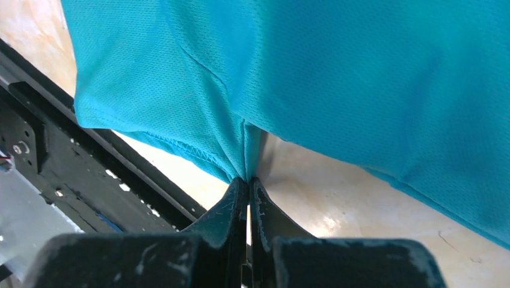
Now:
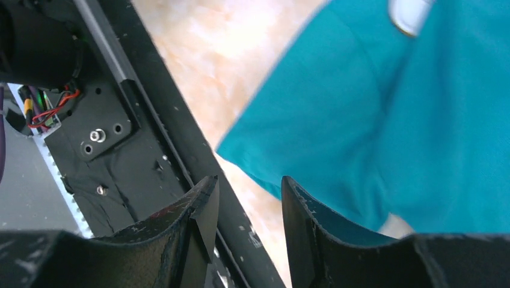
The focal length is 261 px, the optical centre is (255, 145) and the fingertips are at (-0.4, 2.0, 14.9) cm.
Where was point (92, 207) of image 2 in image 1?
[68, 209]
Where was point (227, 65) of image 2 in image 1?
[36, 8]
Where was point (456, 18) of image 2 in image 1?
out of view
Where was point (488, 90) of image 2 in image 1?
out of view
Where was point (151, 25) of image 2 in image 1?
out of view
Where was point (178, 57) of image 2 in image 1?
[13, 33]
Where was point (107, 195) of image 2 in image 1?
[65, 195]
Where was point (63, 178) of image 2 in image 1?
[41, 193]
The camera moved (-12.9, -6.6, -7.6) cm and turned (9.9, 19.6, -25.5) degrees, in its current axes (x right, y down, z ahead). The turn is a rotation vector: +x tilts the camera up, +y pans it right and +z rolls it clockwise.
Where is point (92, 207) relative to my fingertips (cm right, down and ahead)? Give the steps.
Same point in image 1: (68, 209)
Lens distortion: small
Corrected for the turn = (68, 209) rotated by (-9.9, -19.6, 25.5) degrees = (-161, 139)
Parallax in x = -161 - 92 = -253 px
Pixels from centre = -161 - 255 = -416 px
Depth = (focal length · move right - pixels from centre · move ahead) / parallax = (261 · (-12.9) - (-416) · (-7.6)) / (-253) = (-3366.9 - 3161.6) / (-253) = -6528.5 / (-253) = 25.8 cm
Right of the camera ≈ -16.3 cm
Down from the camera ≈ 6.2 cm
From the fingertips = (right, down, depth) - fingertips = (-16.3, 6.2, 25.8) - (-0.4, 2.0, 14.9) = (-15.9, 4.2, 10.9) cm
Between the fingers? no
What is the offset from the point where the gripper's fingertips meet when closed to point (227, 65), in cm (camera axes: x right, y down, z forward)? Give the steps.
Same point in image 1: (36, 8)
Lens distortion: small
Corrected for the turn = (36, 8) rotated by (-9.9, -19.6, 25.5) degrees = (-23, -97)
Parallax in x = -23 - 227 = -250 px
Pixels from centre = -23 - 255 = -278 px
Depth = (focal length · move right - pixels from centre · move ahead) / parallax = (261 · (-12.9) - (-278) · (-7.6)) / (-250) = (-3366.9 - 2112.8) / (-250) = -5479.7 / (-250) = 21.9 cm
Right of the camera = (x - centre x) · depth / focal length = (227 - 255) · 21.9 / 261 = -2.3 cm
Down from the camera = (y - centre y) · depth / focal length = (65 - 145) · 21.9 / 261 = -6.7 cm
From the fingertips = (right, down, depth) - fingertips = (-2.3, -6.7, 21.9) - (-0.4, 2.0, 14.9) = (-1.9, -8.7, 7.0) cm
Between the fingers? no
